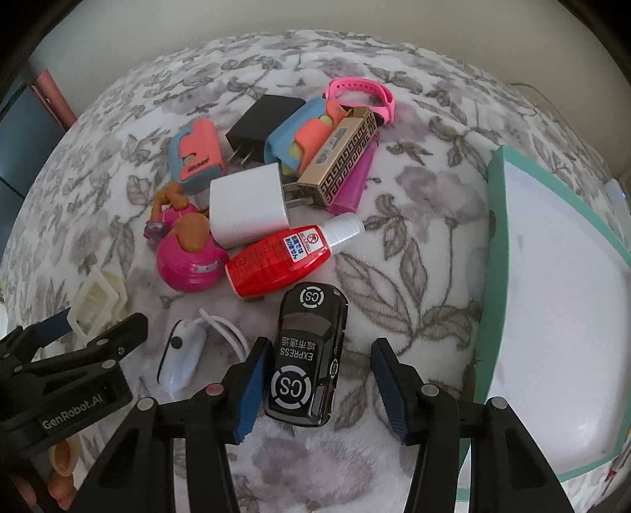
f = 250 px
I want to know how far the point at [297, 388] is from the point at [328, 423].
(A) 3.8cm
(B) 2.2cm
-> (A)
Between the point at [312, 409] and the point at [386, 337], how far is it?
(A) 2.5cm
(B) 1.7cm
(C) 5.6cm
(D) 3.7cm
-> (C)
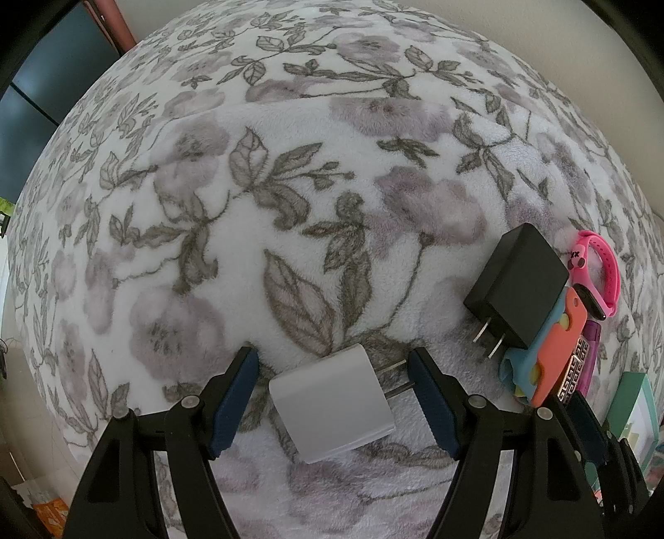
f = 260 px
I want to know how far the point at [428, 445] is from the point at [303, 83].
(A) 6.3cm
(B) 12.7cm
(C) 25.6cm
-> (C)
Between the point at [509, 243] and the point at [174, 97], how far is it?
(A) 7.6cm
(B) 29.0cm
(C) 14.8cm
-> (B)
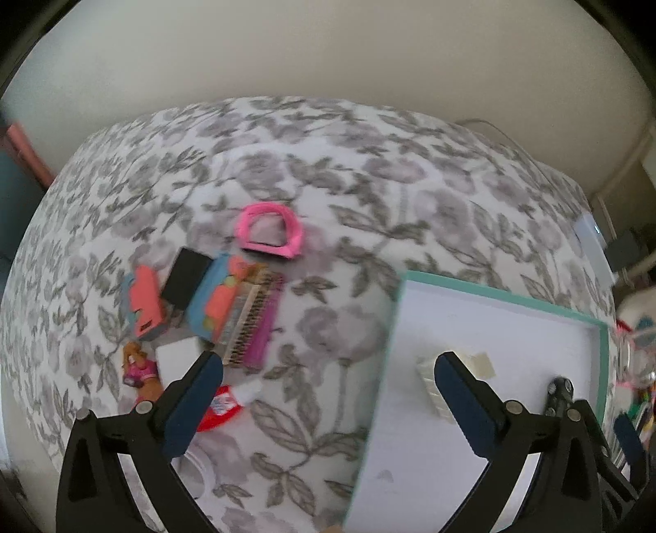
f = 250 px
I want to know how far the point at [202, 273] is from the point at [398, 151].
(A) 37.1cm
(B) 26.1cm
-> (B)
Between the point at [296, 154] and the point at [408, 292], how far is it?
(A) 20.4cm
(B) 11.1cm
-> (A)
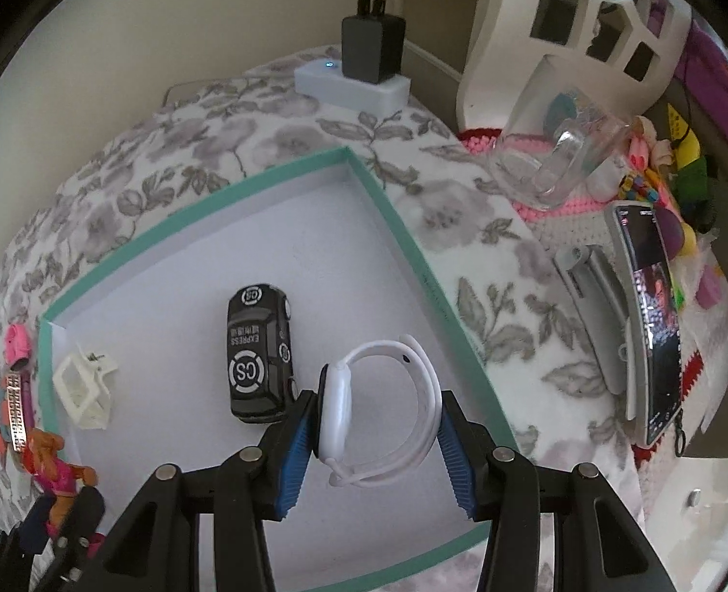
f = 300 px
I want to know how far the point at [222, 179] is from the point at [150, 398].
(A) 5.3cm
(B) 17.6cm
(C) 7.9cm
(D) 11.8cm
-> (B)
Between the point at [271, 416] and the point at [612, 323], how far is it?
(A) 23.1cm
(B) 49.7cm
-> (A)
